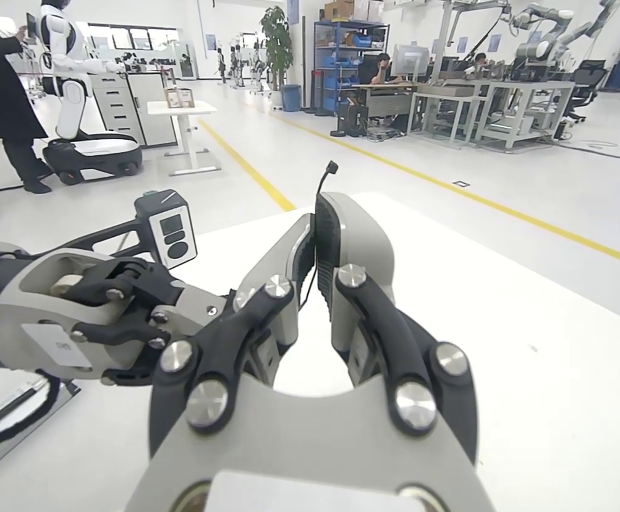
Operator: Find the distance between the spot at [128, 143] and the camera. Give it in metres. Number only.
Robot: 2.60
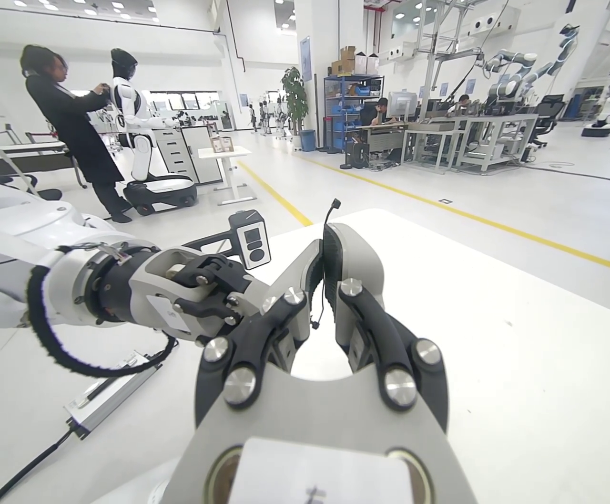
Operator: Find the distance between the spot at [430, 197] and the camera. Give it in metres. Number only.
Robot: 2.72
